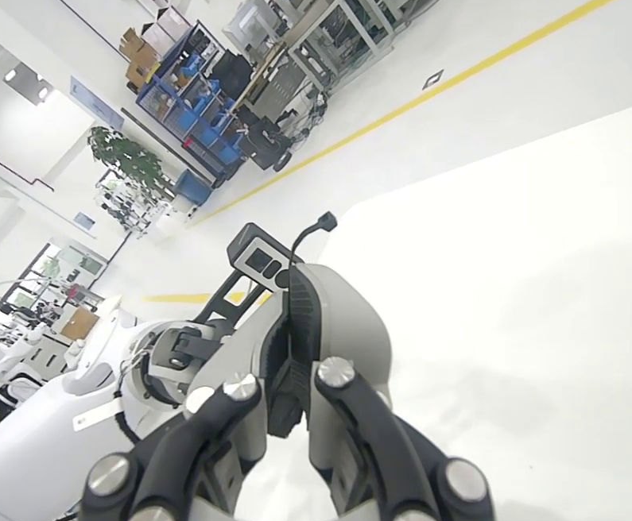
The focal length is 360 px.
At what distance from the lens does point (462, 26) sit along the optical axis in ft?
8.741

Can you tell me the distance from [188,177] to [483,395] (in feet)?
17.460

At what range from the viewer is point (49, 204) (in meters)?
5.747

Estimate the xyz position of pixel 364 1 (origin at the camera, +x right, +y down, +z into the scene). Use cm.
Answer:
(42.2, -236.0, 349.7)

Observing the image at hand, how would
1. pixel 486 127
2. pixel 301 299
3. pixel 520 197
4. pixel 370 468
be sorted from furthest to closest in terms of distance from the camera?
pixel 486 127 → pixel 520 197 → pixel 301 299 → pixel 370 468

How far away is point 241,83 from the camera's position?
13.690 ft

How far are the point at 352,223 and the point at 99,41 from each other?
5.259 metres

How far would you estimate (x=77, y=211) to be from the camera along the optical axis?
590.9 cm

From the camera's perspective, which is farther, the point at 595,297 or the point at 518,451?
the point at 595,297

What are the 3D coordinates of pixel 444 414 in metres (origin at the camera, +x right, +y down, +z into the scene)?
(0.114, 0.140, 0.315)

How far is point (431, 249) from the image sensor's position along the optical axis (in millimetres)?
469

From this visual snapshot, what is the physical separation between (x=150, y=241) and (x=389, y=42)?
14.356 ft

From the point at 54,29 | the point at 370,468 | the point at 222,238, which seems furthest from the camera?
the point at 54,29

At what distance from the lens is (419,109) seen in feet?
7.643

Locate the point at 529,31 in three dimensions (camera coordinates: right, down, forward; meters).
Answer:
(1.080, -1.163, 2.021)

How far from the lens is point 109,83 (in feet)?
14.371

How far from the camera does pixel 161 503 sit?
0.192 feet

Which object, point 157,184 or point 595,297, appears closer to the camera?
point 595,297

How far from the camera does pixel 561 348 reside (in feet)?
0.956

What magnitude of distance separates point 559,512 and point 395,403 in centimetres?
14.8

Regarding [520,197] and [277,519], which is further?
[520,197]

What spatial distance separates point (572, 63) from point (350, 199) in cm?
112.6

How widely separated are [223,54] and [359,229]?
439.6cm
